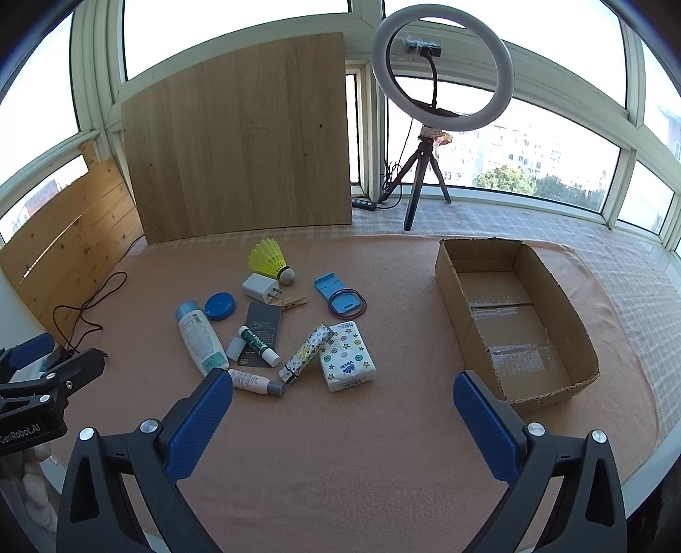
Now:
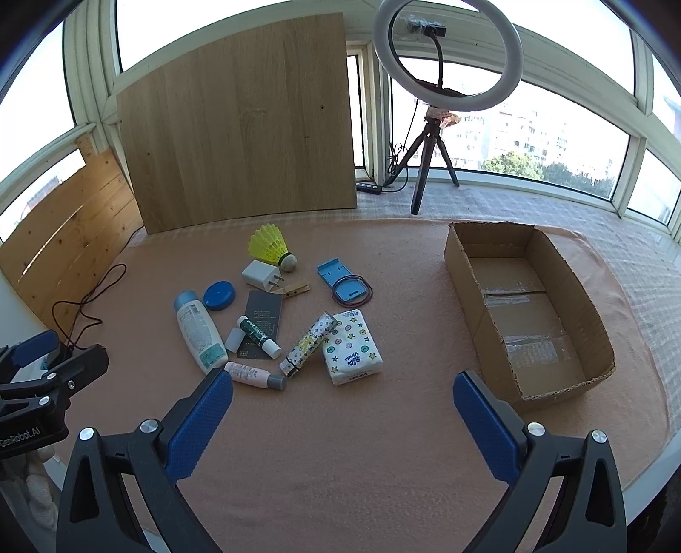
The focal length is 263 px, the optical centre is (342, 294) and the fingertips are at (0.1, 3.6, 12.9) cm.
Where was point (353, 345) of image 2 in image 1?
[348, 354]
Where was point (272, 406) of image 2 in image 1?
[272, 411]
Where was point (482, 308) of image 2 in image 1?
[469, 320]
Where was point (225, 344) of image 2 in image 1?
[226, 352]
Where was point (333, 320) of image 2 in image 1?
[330, 331]
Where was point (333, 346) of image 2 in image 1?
[329, 355]
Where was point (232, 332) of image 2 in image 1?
[233, 341]
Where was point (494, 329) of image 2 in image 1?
[480, 339]
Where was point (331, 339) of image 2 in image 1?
[328, 348]
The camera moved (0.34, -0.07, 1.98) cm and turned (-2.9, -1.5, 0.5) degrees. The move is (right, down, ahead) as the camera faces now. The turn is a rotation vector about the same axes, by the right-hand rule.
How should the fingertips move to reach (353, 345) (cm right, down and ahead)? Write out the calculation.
In image 1: (348, 354)
Lens distortion: small
Corrected for the turn = (348, 354) rotated by (2.9, 1.5, -0.5) degrees = (355, 340)
Shift in y = 340 − 345 = -5 px, too small to triangulate
Depth ≈ 26.6 cm
Right of the camera = (x − centre x) × depth ÷ focal length = (353 − 342) × 26.6 ÷ 263 = 1.1 cm
Down from the camera = (y − centre y) × depth ÷ focal length = (345 − 294) × 26.6 ÷ 263 = 5.2 cm
From the fingertips = (right, down, depth) − fingertips = (1.1, 5.2, 26.6) − (0.1, 3.6, 12.9) = (1.0, 1.6, 13.7) cm
Would closing now pinch that exact spot? no
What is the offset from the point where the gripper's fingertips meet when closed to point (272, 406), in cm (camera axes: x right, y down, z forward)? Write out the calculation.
In image 1: (272, 411)
Lens distortion: too large to triangulate
Depth ≈ 25.4 cm
Right of the camera ≈ -7.4 cm
Down from the camera ≈ 11.9 cm
From the fingertips = (right, down, depth) − fingertips = (-7.4, 11.9, 25.4) − (0.1, 3.6, 12.9) = (-7.5, 8.3, 12.5) cm
Would closing now pinch that exact spot? no
